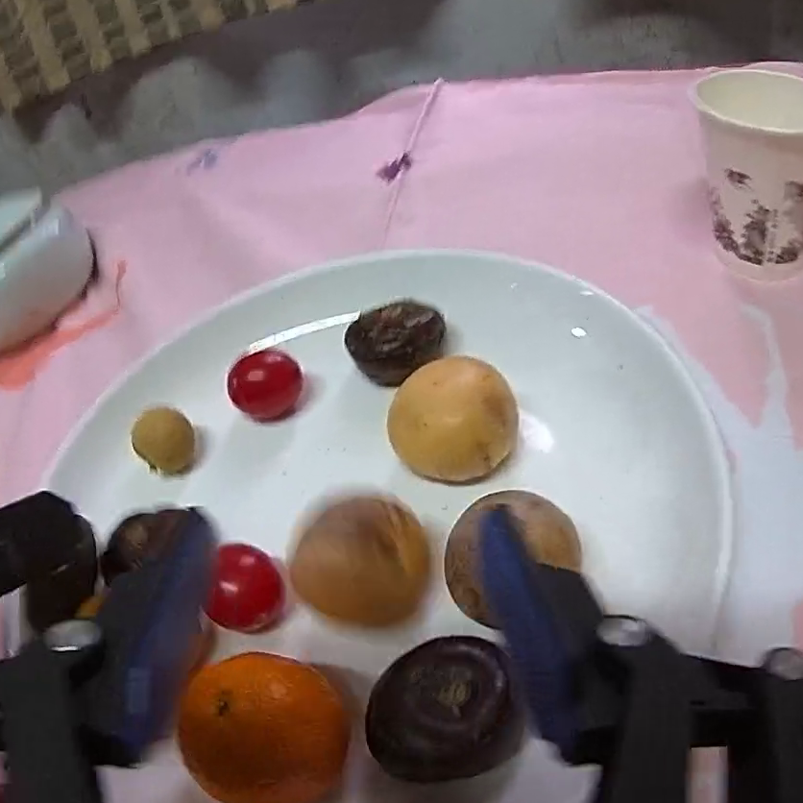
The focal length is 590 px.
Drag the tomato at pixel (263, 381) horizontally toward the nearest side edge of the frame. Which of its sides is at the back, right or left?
right
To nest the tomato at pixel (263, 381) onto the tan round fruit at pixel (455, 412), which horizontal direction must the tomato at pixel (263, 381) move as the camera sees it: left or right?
right
